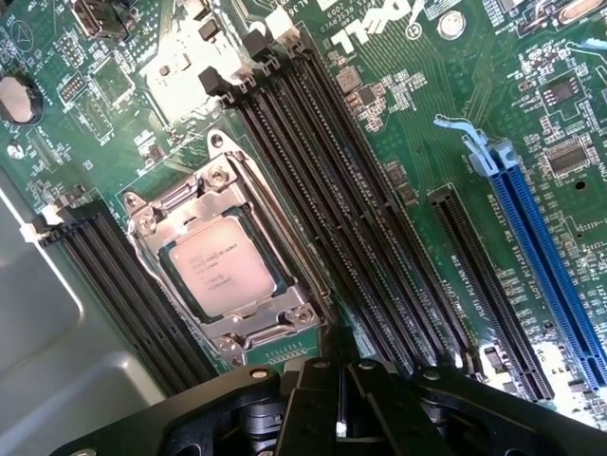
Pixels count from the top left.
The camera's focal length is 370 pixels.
**distance the lowered cpu cover at (157, 218) and pixel (210, 160)**
about 0.038 m

**distance pixel (521, 361) and pixel (482, 375)**
about 0.015 m

**distance pixel (262, 322) and pixel (532, 105)**
about 0.133 m

